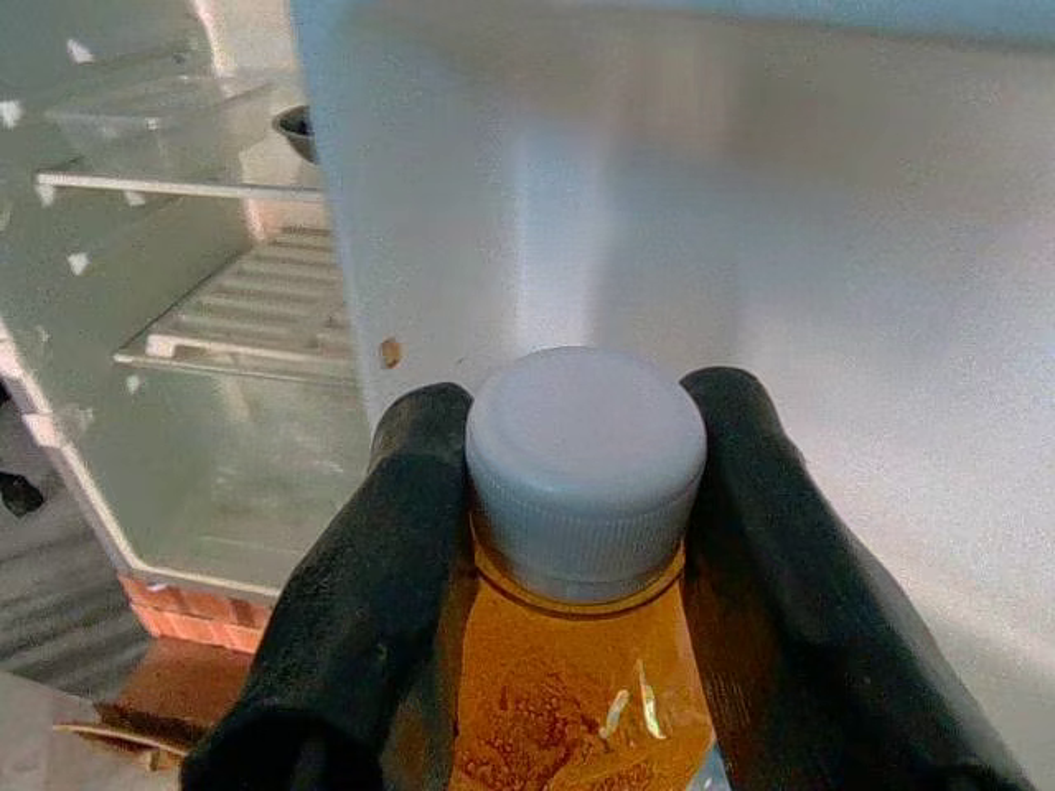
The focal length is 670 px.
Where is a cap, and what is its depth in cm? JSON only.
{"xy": [586, 462], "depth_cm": 7.1}
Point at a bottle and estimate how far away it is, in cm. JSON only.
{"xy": [579, 691], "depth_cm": 9.0}
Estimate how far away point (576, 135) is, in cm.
22.8
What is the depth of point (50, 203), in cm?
54.6
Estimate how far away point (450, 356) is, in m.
0.282
